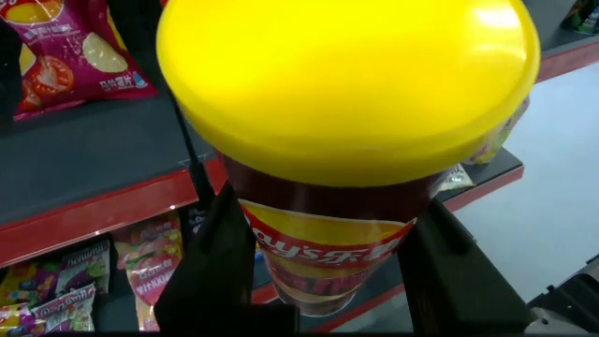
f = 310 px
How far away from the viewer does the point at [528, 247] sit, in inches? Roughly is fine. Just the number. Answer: 53
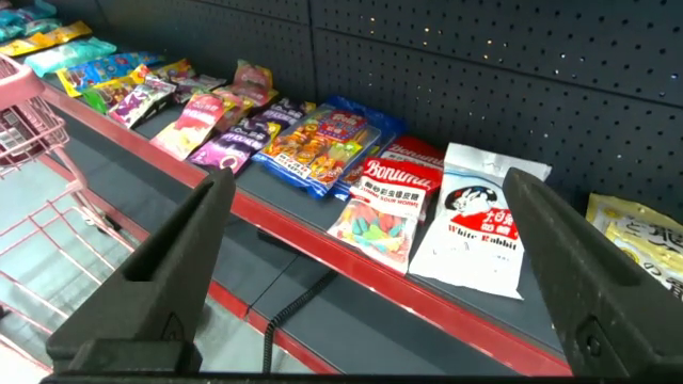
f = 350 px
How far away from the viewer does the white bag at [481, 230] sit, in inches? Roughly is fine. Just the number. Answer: 19
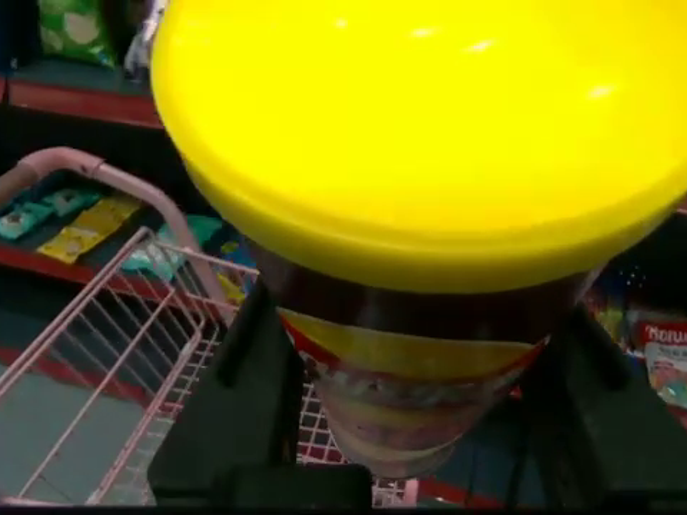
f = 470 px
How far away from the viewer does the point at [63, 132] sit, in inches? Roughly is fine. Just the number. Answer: 48
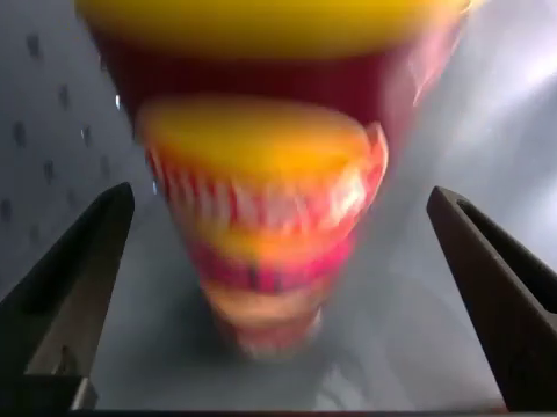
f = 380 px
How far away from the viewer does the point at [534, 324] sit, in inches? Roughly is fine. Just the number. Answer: 3
